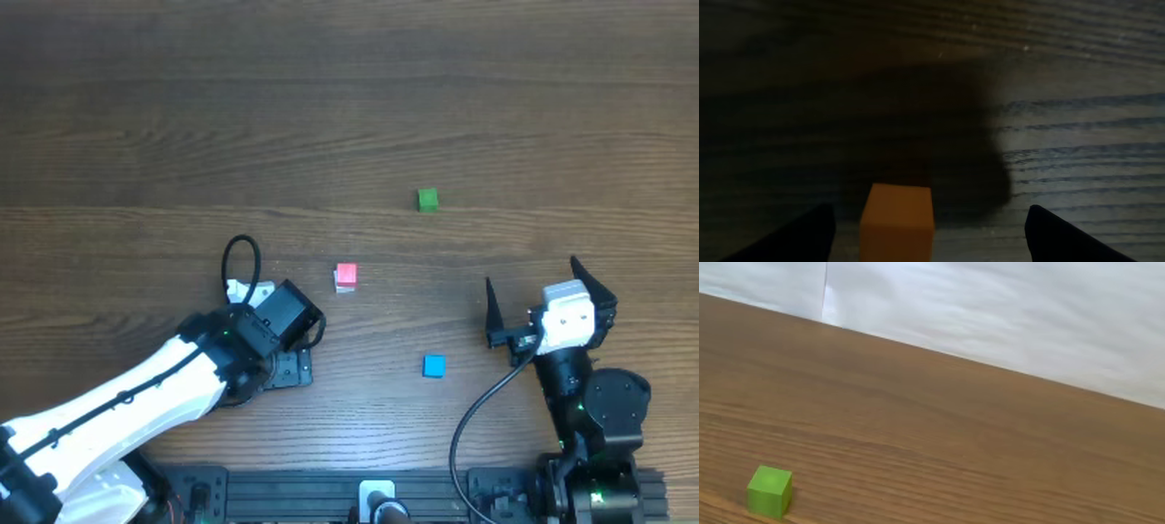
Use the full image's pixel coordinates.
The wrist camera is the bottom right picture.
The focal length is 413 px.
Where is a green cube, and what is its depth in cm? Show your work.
Pixel: (768, 490)
Opposite edges: (764, 515), (775, 467)
Span in the image = sqrt((775 - 764)**2 + (515 - 467)**2) = 49 px
Real span ~ 3.7 cm
Depth = focal length * real span / span in the image = 413 * 3.7 / 49 = 31.2 cm
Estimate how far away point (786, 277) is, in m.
0.620
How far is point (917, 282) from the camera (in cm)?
58.0
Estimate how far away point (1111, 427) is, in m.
0.518
